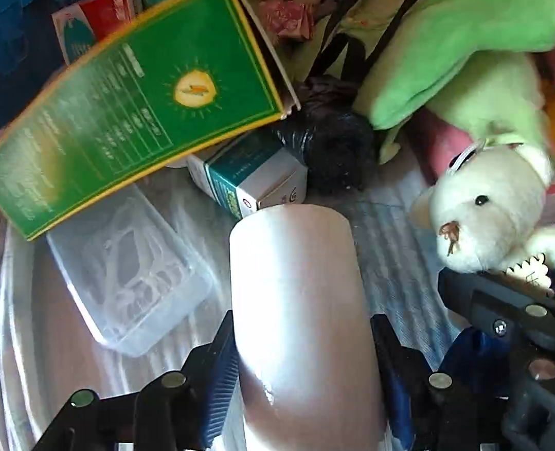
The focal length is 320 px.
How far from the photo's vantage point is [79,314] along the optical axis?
0.130m

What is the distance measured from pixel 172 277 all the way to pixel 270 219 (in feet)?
0.219

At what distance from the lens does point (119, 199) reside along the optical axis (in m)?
0.164

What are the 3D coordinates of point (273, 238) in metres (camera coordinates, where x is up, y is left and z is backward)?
(-0.004, 0.001, -0.105)

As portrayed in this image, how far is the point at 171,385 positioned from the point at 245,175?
0.102 m

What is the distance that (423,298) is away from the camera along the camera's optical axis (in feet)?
0.509

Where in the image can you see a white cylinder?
(305,344)

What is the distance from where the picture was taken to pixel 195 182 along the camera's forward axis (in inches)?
6.89

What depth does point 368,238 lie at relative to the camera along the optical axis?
6.71 inches

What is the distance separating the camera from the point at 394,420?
7.0 cm

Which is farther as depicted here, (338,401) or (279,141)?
(279,141)

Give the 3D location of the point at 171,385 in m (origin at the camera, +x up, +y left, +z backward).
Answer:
(-0.042, 0.029, -0.073)

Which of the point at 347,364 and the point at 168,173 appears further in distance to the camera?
the point at 168,173

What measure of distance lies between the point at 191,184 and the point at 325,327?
0.398 feet

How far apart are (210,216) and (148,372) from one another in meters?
0.085

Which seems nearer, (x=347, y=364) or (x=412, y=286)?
(x=347, y=364)

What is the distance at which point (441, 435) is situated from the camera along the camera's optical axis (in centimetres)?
5.3

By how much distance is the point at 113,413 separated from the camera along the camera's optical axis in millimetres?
67
